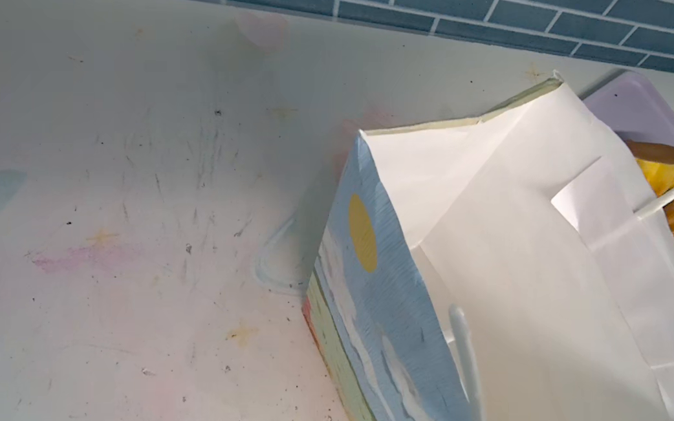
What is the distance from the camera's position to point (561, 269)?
0.217 metres

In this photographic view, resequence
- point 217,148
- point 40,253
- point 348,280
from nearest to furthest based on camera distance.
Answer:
point 348,280, point 40,253, point 217,148

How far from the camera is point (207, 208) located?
1.442 feet

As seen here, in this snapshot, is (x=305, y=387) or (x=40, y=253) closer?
(x=305, y=387)

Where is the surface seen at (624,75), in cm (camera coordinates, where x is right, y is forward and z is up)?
(40.4, 56.8, 18.0)

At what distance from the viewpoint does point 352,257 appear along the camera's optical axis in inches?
8.02

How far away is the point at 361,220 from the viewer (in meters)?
0.184

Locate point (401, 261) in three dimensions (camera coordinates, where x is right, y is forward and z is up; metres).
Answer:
(0.024, 0.158, -0.018)

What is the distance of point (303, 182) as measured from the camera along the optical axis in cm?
46.0

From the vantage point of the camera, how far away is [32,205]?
427 millimetres

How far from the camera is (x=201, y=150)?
46.3 centimetres

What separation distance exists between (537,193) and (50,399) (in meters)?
0.379

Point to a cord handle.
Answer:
[473,381]

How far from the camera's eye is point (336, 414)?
37.6 centimetres

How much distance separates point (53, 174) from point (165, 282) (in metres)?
0.129

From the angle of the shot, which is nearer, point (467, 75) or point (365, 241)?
point (365, 241)

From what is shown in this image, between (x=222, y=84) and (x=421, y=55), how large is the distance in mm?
228

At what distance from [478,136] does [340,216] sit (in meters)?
0.073
